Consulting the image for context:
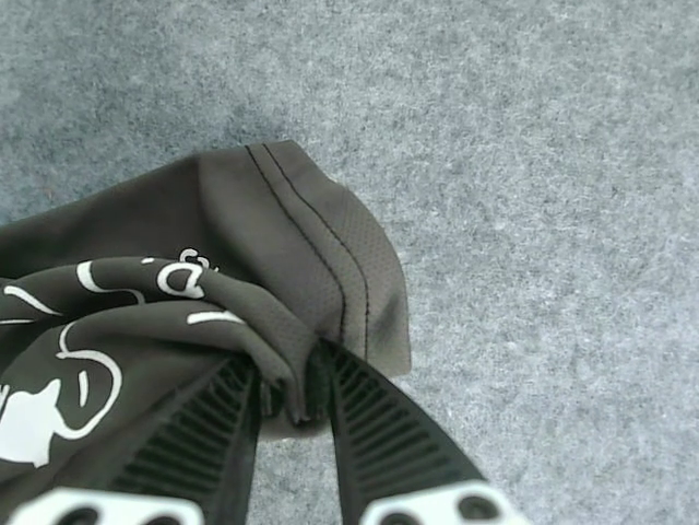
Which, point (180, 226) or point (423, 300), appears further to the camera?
point (423, 300)

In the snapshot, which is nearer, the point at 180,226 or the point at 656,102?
the point at 180,226

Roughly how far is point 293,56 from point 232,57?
2.6 cm

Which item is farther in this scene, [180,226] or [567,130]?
[567,130]

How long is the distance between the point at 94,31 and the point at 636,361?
0.265 metres

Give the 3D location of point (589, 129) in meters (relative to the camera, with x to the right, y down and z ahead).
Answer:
(0.094, -0.054, 0.201)

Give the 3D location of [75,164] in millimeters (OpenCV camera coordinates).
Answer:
(-120, -42, 212)

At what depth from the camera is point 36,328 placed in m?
0.145

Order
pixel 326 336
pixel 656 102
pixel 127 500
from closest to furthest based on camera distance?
pixel 127 500 < pixel 326 336 < pixel 656 102

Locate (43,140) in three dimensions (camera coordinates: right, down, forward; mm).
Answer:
(-135, -52, 212)

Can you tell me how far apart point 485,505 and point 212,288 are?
85 millimetres

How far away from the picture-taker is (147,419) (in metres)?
0.090

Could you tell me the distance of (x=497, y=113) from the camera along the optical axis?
0.203 meters

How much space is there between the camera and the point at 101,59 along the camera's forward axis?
0.691ft

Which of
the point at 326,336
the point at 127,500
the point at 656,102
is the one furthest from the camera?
the point at 656,102

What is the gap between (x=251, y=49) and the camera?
20.8 cm

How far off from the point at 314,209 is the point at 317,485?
0.124m

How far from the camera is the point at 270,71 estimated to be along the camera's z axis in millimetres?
207

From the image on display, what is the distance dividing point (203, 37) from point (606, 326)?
0.206 meters

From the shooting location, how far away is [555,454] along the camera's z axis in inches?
8.01

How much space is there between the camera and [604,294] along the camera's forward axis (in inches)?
7.95

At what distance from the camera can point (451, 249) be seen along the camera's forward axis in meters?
0.205
